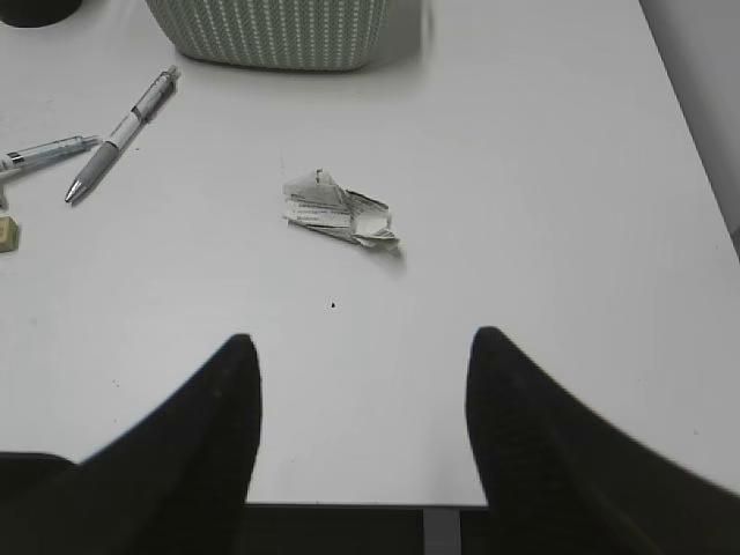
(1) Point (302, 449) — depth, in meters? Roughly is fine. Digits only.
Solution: 0.32
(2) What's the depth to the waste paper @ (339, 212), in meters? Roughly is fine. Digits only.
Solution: 0.39
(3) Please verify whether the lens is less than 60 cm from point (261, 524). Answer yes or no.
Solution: Yes
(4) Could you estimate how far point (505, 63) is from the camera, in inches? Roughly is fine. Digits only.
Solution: 19
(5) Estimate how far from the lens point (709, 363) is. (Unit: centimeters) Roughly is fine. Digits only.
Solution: 35
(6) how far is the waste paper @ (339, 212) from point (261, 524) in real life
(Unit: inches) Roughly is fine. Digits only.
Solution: 8
